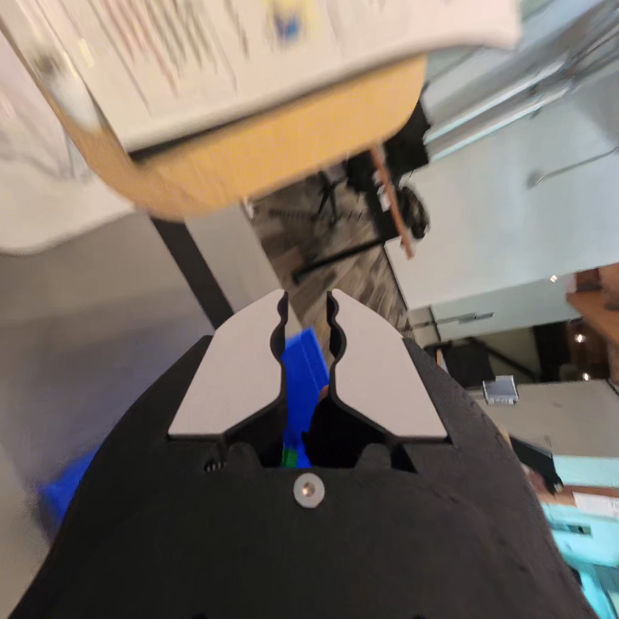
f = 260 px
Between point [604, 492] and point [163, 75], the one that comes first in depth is point [163, 75].
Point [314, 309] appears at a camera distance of 207.2 centimetres.
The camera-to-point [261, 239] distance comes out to 170.7 centimetres.
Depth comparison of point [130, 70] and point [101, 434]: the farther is point [101, 434].
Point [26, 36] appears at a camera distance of 11.1 centimetres.
